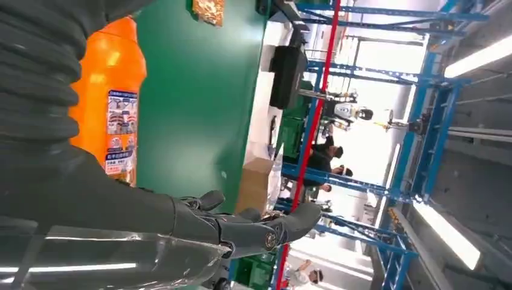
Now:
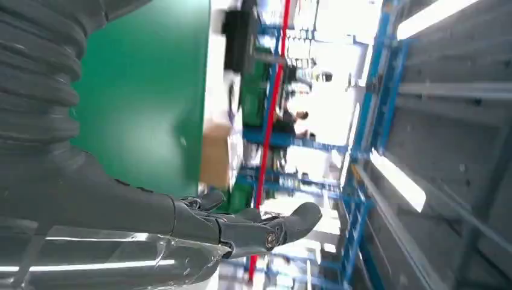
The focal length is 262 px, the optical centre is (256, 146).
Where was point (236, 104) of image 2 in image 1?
[276, 137]
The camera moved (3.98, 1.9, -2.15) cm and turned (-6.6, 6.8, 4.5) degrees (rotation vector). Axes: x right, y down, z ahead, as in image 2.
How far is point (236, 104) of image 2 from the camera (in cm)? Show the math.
In image 1: (276, 137)
Lens distortion: small
With the camera's turn undone = (276, 137) rotated by (6.6, -6.8, -4.5) degrees = (243, 106)
Parallax in x = 243 - 236 = 7 px, too small to triangulate
Depth ≈ 148.5 cm
